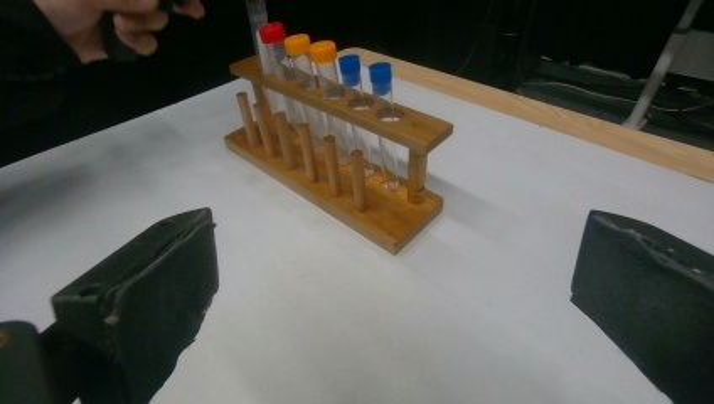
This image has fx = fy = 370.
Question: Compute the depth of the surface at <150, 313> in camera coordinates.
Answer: Estimated at 0.065 metres.

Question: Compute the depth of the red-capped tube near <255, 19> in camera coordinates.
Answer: Estimated at 0.331 metres.

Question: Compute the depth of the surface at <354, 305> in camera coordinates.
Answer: Estimated at 0.254 metres.

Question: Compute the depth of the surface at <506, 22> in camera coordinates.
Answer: Estimated at 1.511 metres.

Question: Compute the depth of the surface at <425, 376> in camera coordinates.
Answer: Estimated at 0.215 metres.

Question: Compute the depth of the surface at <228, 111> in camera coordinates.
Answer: Estimated at 0.478 metres.

